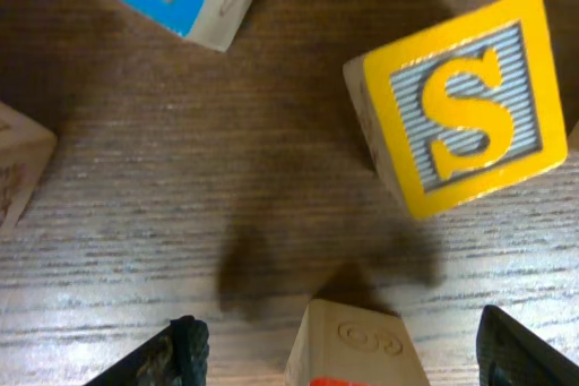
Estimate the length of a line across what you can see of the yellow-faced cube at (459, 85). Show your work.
Real size ≈ 3.0 cm
Endpoints: (437, 26), (499, 188)
Size in the image = √((499 - 437)² + (188 - 26)²) = 173 px
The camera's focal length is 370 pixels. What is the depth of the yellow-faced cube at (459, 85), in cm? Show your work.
Depth = focal length × real size / size in the image = 370 × 3.0 / 173 = 6.4 cm
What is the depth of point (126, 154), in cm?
9.1
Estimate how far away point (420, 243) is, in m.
0.104
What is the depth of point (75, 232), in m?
0.097
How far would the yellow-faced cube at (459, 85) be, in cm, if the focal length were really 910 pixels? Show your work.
Depth = focal length × real size / size in the image = 910 × 3.0 / 173 = 15.8 cm
